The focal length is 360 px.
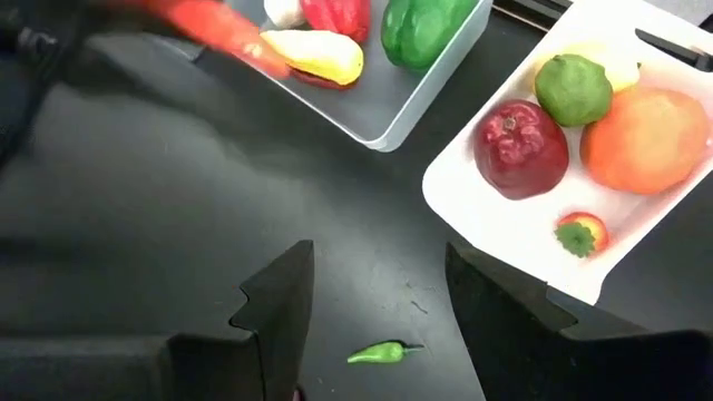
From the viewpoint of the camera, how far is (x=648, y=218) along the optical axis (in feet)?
0.802

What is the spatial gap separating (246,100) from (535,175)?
0.329m

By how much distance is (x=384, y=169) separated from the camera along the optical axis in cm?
36.7

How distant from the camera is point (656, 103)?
238 mm

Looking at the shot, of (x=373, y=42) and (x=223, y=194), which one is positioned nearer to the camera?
(x=373, y=42)

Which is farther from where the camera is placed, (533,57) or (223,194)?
(223,194)

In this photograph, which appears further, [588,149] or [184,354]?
[588,149]

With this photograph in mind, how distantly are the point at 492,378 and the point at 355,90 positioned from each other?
1.135 ft

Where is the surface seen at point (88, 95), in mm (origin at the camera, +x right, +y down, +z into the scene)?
(-396, -156, 535)

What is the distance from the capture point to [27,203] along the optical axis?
548mm

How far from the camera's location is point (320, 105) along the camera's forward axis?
40.0 centimetres

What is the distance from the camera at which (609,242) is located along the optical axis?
0.892 feet

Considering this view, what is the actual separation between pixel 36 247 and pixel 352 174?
49.8 centimetres

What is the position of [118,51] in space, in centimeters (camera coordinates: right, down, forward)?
(-34.5, -21.7, 52.5)

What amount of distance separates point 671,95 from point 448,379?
0.902ft

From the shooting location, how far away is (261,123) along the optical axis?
424 mm

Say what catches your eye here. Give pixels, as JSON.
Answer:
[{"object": "white basket", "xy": [490, 223]}]

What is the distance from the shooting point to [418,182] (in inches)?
13.96
